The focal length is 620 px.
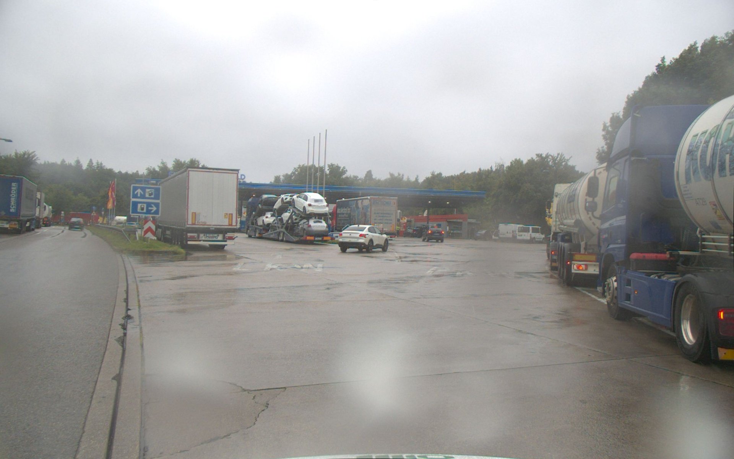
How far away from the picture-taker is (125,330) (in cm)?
846

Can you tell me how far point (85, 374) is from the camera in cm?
598

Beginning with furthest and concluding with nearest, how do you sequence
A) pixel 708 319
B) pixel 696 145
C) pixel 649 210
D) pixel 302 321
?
pixel 649 210 > pixel 302 321 > pixel 696 145 > pixel 708 319

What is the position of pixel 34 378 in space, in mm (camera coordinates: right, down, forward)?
(-3216, 1378, 5870)

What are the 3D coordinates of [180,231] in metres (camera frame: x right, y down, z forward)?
(-9.41, 0.28, 30.15)

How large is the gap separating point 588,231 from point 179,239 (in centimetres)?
2035

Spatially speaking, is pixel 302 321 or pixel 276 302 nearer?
pixel 302 321

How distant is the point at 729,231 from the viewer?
7932 millimetres

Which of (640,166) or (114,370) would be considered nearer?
(114,370)

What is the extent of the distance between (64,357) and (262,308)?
438cm

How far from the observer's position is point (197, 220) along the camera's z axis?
3078 cm

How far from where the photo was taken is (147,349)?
725 cm

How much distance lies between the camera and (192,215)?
30672mm

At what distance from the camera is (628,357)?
298 inches

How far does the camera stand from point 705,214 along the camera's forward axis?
819 cm

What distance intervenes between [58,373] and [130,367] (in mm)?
665

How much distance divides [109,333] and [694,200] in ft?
26.4

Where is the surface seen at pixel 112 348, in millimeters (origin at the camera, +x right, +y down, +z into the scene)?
(-3090, 1383, 7325)

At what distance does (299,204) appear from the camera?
4624 cm

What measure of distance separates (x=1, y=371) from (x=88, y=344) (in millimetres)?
1492

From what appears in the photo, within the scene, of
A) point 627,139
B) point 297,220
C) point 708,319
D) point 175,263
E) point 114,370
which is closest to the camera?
point 114,370

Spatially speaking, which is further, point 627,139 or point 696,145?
point 627,139

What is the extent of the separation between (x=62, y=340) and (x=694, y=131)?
28.3 feet
